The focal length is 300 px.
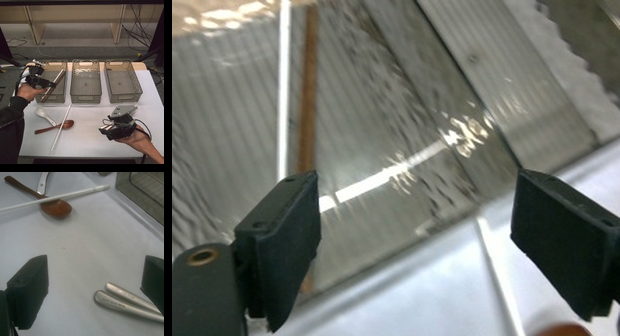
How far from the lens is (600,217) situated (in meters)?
0.07

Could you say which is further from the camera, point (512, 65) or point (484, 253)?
point (512, 65)

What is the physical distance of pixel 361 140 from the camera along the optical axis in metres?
0.25

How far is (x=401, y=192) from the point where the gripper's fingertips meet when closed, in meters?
0.13

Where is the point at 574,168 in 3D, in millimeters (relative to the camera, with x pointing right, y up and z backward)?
(165, -1, -281)

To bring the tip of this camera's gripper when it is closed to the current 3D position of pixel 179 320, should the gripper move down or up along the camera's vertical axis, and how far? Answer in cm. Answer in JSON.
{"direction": "down", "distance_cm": 1.7}

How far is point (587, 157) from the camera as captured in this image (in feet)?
0.94

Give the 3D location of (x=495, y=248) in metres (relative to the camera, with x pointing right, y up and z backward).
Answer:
(0.080, -0.065, -0.244)

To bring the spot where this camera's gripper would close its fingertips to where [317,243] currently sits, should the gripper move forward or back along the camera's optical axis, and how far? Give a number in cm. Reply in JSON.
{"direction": "back", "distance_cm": 1.7}

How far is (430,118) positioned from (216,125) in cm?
17.0

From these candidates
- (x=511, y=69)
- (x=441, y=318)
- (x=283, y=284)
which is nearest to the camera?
(x=283, y=284)

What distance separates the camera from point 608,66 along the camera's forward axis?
0.853ft

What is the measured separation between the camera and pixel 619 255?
67 mm

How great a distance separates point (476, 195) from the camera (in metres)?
0.23

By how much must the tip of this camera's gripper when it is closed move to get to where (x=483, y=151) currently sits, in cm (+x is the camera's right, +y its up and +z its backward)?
(5.5, 1.9, -10.8)

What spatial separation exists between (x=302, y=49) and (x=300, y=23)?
3.0 cm

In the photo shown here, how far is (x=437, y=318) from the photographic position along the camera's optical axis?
219mm

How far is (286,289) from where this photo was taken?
0.242 ft

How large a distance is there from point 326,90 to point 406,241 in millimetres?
143

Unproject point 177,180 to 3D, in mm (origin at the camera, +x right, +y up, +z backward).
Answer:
(-130, -7, -177)

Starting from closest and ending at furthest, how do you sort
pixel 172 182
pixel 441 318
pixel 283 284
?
pixel 283 284 < pixel 172 182 < pixel 441 318

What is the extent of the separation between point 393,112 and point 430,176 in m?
0.06

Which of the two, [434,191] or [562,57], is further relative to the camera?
[562,57]

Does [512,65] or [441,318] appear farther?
[512,65]

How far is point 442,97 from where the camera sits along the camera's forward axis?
0.25 metres

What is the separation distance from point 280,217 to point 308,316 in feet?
0.54

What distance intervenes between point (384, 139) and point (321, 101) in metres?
0.06
